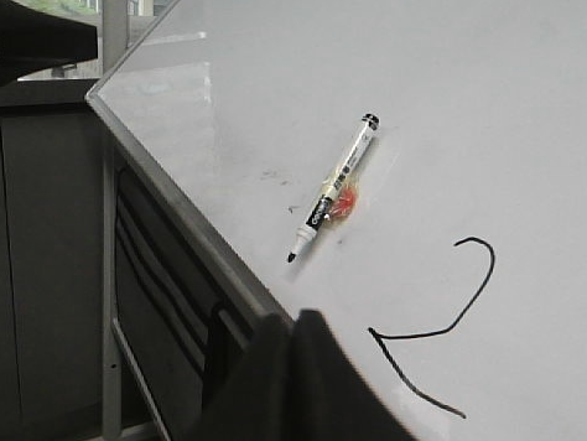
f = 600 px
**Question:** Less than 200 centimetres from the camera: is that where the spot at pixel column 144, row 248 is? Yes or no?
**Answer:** yes

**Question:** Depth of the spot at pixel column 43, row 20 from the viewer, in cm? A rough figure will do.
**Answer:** 39

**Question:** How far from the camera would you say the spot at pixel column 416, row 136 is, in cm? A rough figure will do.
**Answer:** 47

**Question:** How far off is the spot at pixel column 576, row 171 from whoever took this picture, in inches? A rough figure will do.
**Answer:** 15

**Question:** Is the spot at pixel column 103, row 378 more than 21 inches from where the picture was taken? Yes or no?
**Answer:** yes

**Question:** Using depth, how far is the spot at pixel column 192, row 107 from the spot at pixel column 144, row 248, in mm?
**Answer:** 260

